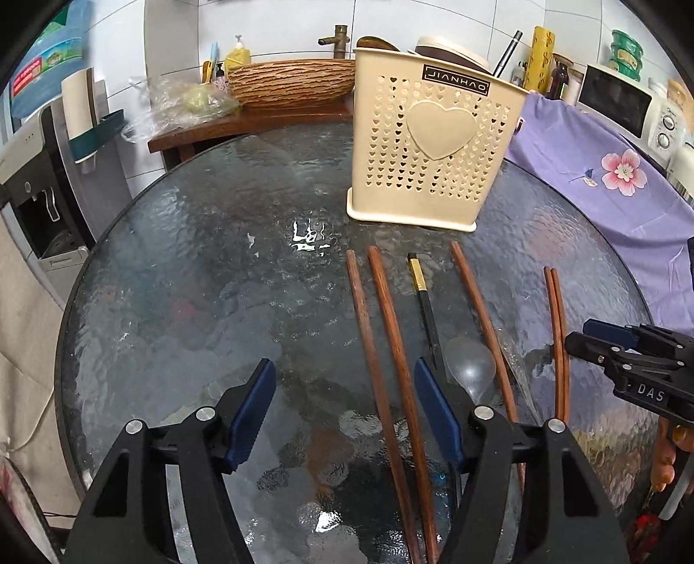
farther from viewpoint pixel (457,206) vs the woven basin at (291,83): The woven basin at (291,83).
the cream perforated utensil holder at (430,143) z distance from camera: 17.8 cm.
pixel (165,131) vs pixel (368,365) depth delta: 33.5 cm.
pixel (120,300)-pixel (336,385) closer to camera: Pixel (336,385).
